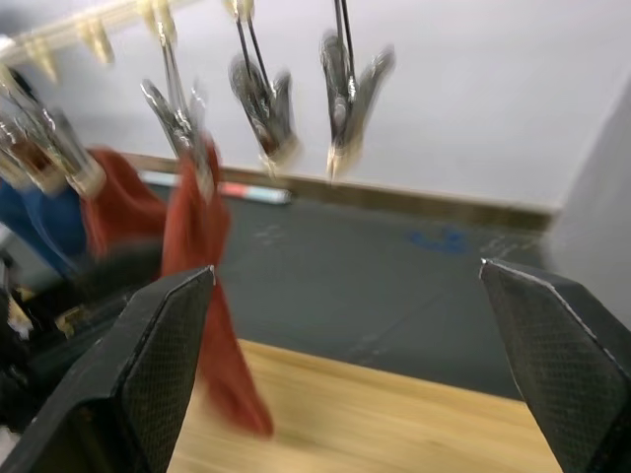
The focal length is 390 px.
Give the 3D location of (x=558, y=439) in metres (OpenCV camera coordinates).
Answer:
(0.046, 0.039, 0.072)

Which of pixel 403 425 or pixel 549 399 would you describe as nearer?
pixel 549 399

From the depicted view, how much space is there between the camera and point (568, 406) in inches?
2.74

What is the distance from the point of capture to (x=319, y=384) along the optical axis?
31.2 centimetres

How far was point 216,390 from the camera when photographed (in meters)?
0.22

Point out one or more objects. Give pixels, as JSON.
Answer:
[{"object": "rust red sock", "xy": [123, 201]}]

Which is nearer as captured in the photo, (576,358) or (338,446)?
(576,358)

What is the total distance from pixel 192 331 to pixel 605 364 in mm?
78

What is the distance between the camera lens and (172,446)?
74 millimetres

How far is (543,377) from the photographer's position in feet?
0.25

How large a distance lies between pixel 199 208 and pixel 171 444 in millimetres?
130

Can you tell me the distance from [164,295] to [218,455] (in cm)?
27.5

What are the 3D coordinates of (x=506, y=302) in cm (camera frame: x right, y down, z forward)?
(4.6, 1.7, 9.2)

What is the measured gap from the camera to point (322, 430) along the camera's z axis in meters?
0.29

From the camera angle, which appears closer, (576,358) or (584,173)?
(576,358)

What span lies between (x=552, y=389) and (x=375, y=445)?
24.0cm

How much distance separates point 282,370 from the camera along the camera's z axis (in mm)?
325

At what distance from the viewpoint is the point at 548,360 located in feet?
0.25
